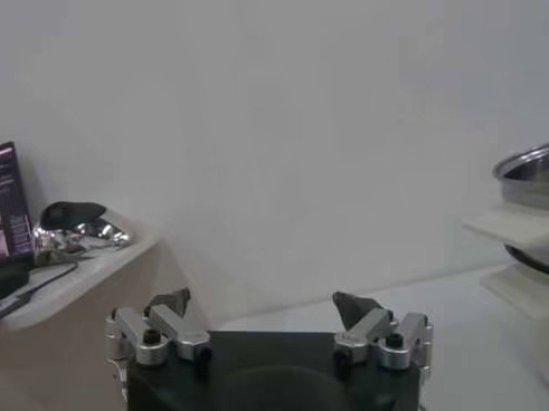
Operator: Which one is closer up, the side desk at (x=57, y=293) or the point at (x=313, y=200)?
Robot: The side desk at (x=57, y=293) is in front.
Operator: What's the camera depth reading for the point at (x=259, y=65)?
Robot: Approximately 67.3 cm.
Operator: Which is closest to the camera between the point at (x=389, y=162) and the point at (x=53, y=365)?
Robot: The point at (x=389, y=162) is closest.
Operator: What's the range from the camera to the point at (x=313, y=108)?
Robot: It's about 67.3 cm away.
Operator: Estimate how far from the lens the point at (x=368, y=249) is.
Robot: Roughly 69.5 cm from the viewpoint.
